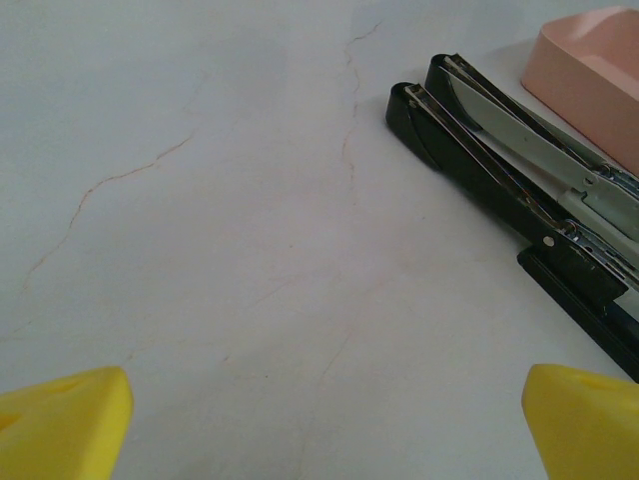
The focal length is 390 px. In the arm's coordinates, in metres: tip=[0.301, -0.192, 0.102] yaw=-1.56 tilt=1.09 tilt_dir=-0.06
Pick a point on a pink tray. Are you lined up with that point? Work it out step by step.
Pink tray: at (582, 69)
Spot straight below the gripper: (300, 446)
Error right in the image ≈ 0.195 m
Error up in the image ≈ 0.239 m
Image right, in the arm's axes = (cos(yaw), sin(yaw)) = (cos(-1.56), sin(-1.56)) = (0.011, -1.000)
Image up, in the arm's axes = (-sin(yaw), cos(yaw)) = (1.000, 0.011)
Move = error right × image right + error up × image up = 0.195 × (0.011, -1.000) + 0.239 × (1.000, 0.011) = (0.241, -0.192) m
Target = tip + move = (0.301, -0.192) + (0.241, -0.192) = (0.542, -0.384) m
Distance to move = √(0.241² + (-0.192)²) = 0.308 m
Lined up (within 0.02 m)? 0.308 ≥ 0.02, so no
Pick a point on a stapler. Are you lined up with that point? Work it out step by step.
Stapler: at (580, 230)
Spot straight below the gripper: (300, 446)
Error right in the image ≈ 0.148 m
Error up in the image ≈ 0.102 m
Image right, in the arm's axes = (cos(yaw), sin(yaw)) = (cos(-1.56), sin(-1.56)) = (0.011, -1.000)
Image up, in the arm's axes = (-sin(yaw), cos(yaw)) = (1.000, 0.011)
Move = error right × image right + error up × image up = 0.148 × (0.011, -1.000) + 0.102 × (1.000, 0.011) = (0.104, -0.147) m
Target = tip + move = (0.301, -0.192) + (0.104, -0.147) = (0.405, -0.339) m
Distance to move = √(0.104² + (-0.147)²) = 0.180 m
Lined up (within 0.02 m)? 0.180 ≥ 0.02, so no
